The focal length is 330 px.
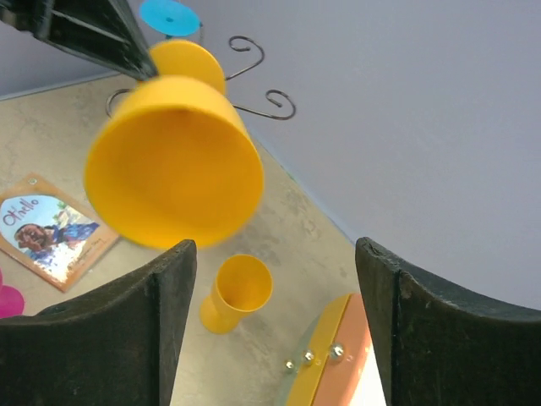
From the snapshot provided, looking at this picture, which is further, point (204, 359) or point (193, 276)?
point (204, 359)

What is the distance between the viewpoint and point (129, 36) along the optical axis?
25.3cm

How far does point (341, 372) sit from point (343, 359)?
18 mm

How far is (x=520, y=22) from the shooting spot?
440mm

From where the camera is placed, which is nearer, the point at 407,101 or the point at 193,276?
the point at 193,276

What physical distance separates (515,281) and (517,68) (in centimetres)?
36.9

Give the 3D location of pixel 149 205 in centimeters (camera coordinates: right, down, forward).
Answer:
(-6.9, -0.1, 18.0)

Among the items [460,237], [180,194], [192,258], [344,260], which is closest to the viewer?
[192,258]

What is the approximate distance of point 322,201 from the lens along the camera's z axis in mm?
816

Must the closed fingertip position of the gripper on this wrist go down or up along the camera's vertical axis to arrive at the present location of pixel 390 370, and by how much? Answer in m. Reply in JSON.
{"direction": "down", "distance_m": 0.037}

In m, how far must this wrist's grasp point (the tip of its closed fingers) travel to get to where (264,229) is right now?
0.575

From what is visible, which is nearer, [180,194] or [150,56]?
[180,194]

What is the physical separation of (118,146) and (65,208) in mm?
527

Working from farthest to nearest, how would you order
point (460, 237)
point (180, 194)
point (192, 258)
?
point (460, 237)
point (180, 194)
point (192, 258)

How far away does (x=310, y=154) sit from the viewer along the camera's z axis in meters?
0.781

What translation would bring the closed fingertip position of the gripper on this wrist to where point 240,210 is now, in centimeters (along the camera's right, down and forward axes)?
(-1.8, -1.4, 3.0)

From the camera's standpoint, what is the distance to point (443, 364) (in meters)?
0.072

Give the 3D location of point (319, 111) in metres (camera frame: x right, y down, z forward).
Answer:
(0.092, -0.207, 0.713)

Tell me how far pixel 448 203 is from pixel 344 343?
1.154 ft

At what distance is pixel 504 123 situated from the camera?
50.2 centimetres

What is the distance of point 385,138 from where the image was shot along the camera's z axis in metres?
0.640

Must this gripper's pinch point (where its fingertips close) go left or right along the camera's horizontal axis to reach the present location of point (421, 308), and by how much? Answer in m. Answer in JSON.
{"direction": "right", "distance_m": 0.037}

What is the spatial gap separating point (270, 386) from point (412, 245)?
0.404m

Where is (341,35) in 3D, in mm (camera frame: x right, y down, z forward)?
(120, -316, 607)

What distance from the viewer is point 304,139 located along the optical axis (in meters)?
0.775

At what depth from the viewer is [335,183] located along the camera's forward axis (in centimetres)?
77.4

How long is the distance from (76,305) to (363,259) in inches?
4.00
